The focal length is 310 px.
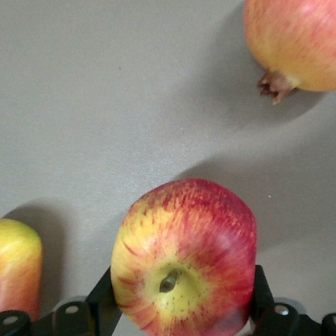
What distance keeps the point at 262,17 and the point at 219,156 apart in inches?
3.50

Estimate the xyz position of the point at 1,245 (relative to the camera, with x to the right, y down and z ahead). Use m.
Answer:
(-0.094, 0.044, 0.189)

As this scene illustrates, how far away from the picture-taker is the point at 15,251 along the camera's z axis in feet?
0.625

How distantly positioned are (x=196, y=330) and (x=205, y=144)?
114mm

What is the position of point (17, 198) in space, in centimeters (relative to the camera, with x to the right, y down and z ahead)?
(-10.5, 2.2, 23.1)

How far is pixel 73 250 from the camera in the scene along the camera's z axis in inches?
8.97

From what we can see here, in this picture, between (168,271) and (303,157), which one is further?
(303,157)

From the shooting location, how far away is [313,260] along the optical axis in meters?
0.197

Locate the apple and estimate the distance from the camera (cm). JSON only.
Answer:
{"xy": [184, 274], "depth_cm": 12.4}

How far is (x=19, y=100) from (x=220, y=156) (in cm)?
14.1

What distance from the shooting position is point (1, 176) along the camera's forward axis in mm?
232

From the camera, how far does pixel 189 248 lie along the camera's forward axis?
0.120 metres

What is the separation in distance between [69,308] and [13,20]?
191 millimetres

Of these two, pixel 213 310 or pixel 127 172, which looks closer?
pixel 213 310

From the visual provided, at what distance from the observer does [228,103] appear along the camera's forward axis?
0.198 metres

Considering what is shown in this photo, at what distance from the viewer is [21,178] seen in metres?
0.229

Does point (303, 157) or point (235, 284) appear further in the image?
point (303, 157)

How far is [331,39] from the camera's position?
12.4 cm
